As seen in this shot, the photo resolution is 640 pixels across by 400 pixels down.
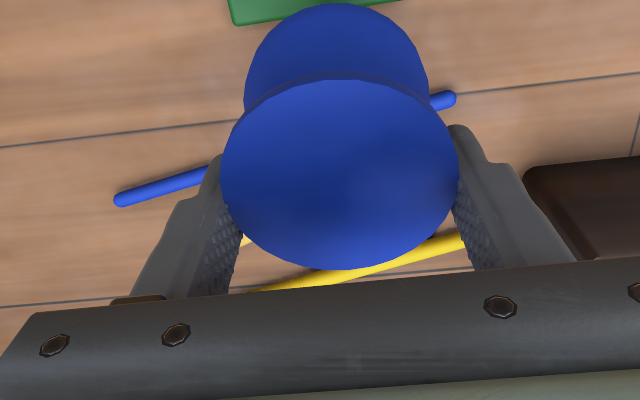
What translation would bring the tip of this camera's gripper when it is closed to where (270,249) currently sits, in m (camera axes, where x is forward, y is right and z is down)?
(-0.015, -0.023, 0.028)

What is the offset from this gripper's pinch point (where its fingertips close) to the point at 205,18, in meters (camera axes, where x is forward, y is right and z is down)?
(0.077, -0.067, -0.082)

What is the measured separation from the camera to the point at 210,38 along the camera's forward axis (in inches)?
9.68

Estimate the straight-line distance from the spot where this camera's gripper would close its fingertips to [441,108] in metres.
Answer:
0.116

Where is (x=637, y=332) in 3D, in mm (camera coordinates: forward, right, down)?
(62, 43, 18)

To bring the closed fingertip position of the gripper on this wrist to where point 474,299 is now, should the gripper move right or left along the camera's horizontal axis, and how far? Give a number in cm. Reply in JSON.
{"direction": "right", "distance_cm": 1.7}

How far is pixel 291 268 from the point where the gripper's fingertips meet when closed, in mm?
181

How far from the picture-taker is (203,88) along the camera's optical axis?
261 mm

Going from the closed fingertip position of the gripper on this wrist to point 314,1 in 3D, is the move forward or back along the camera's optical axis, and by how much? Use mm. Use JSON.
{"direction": "forward", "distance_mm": 66}

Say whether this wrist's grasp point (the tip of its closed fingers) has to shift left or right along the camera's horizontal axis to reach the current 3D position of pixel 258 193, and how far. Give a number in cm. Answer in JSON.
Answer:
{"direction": "left", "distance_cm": 2.5}

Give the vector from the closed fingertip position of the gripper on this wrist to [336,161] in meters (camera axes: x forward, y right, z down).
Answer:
(-0.037, -0.003, 0.002)

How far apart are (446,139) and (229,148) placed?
0.189 ft

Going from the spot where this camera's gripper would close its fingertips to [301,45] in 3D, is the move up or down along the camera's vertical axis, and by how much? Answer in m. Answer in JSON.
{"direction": "up", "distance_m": 0.037}

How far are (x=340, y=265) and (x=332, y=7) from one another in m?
0.086

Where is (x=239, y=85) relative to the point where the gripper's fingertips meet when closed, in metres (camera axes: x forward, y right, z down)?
(0.096, -0.052, -0.052)

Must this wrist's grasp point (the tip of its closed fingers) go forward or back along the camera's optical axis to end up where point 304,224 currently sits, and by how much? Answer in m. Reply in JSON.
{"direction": "back", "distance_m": 0.023}

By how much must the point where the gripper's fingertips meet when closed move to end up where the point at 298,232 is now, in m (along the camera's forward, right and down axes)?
(-0.020, -0.014, 0.023)

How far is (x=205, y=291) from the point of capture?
0.111 metres

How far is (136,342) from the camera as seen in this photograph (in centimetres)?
7.4

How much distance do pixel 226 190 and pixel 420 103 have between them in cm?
5.9
